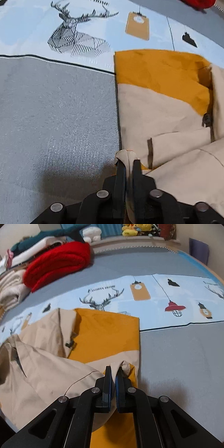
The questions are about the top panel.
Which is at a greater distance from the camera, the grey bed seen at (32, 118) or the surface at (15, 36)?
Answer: the surface at (15, 36)
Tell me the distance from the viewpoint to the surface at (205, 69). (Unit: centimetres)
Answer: 26.3 centimetres
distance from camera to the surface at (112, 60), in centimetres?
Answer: 26.0 centimetres
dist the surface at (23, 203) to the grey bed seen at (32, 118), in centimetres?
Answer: 11.6 centimetres
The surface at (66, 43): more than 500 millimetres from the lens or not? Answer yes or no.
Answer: no
